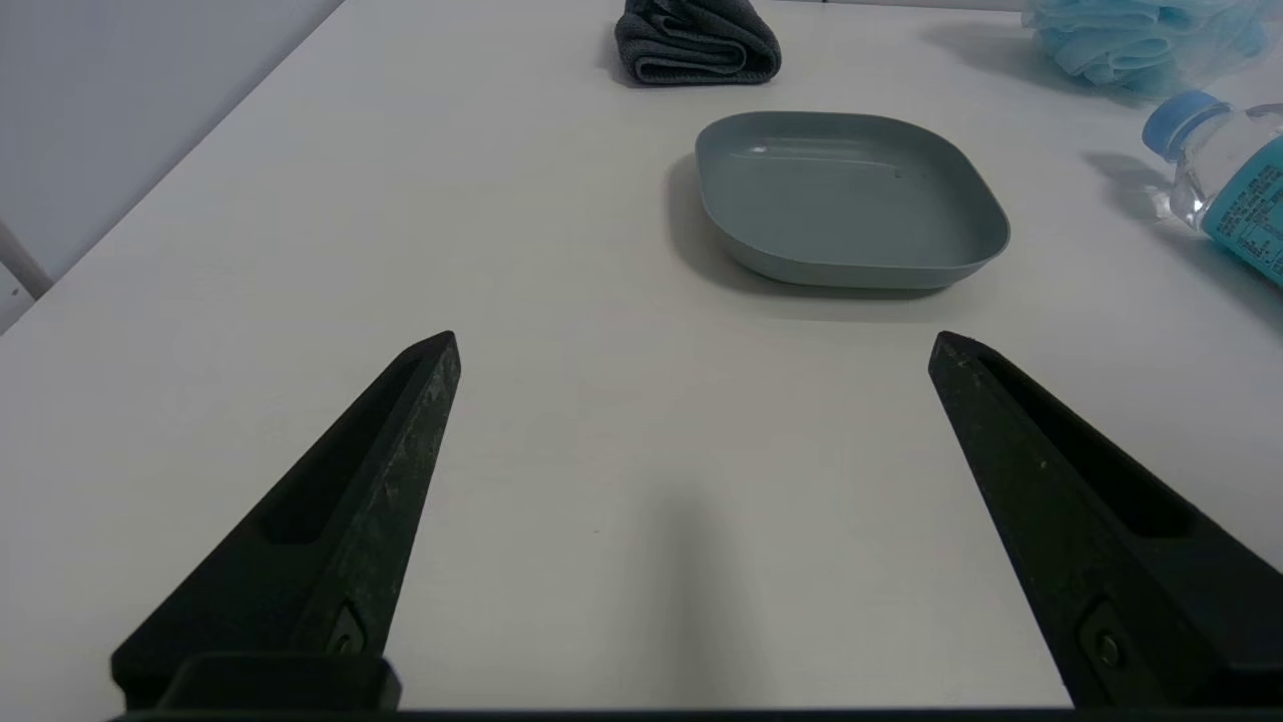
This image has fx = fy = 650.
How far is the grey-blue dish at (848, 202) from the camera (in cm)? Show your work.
Physical size ≈ 13.1 cm
Opposite edges: (702, 196), (998, 204)
Size in pixels = √((998 − 702)² + (204 − 196)²) = 296 px
Distance from the camera = focal length × physical size / size in pixels = 650 × 13.1 / 296 = 28.8 cm
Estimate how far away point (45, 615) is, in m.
0.170
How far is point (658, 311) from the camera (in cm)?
26.3
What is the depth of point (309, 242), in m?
0.289
